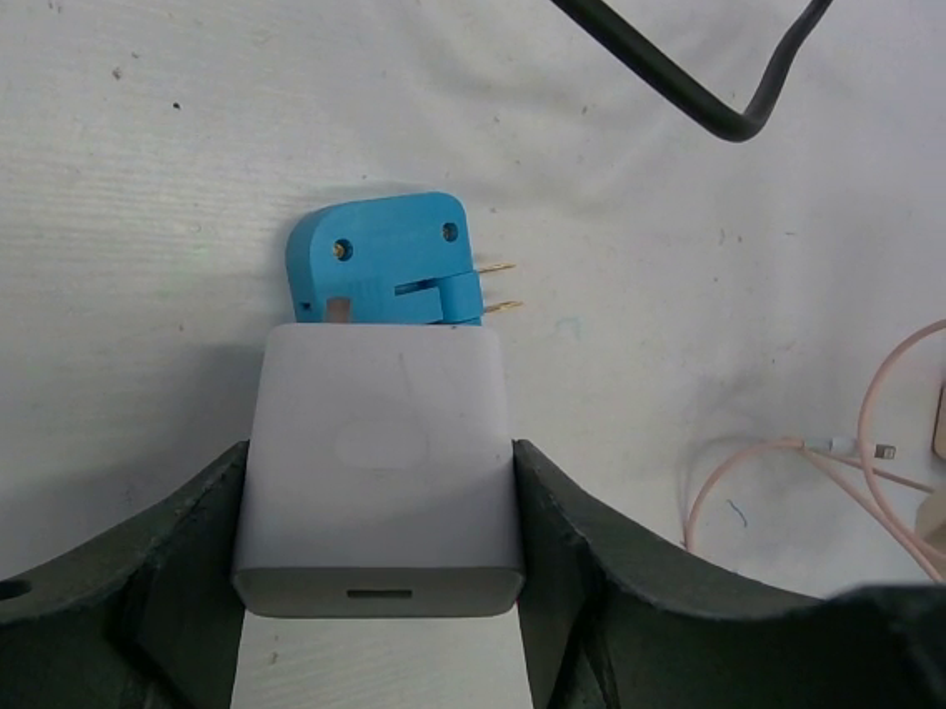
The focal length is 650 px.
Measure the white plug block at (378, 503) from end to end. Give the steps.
Actual span ≈ 5.9 cm
Endpoints: (378, 325), (378, 616)
Span in the image = 616 - 325 = 291 px
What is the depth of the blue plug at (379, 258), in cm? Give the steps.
Actual span ≈ 5.5 cm
Endpoints: (287, 258), (472, 258)
Span in the image = 472 - 287 = 185 px
Depth = focal length × actual span / span in the image = 650 × 5.5 / 185 = 19.3 cm
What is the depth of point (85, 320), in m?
0.15
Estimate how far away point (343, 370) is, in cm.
13.6
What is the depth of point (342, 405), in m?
0.13
